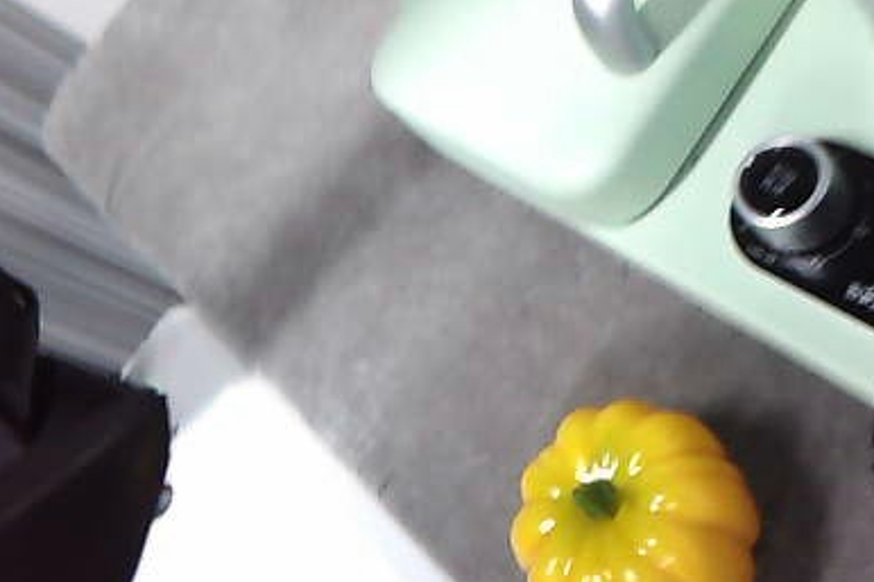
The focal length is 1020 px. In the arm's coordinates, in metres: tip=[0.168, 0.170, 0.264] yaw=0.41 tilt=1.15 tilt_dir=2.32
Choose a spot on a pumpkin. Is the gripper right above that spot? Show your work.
Pumpkin: pixel (639, 531)
Where the gripper would land: below the picture
Gap right in the picture ≈ -0.089 m
Gap up in the picture ≈ 0.055 m
Picture right, in the arm's axes = (cos(yaw), sin(yaw)) = (cos(0.41), sin(0.41)) = (0.917, 0.399)
Picture up, in the arm's axes = (-sin(yaw), cos(yaw)) = (-0.399, 0.917)
Move = gap right * picture right + gap up * picture up = -0.089 * (0.917, 0.399) + 0.055 * (-0.399, 0.917) = (-0.104, 0.015) m
Target = tip + move = (0.168, 0.170) + (-0.104, 0.015) = (0.064, 0.185) m
Distance to move = sqrt((-0.104)^2 + 0.015^2) = 0.105 m
Lined up (within 0.02 m)? 0.105 >= 0.02, so no
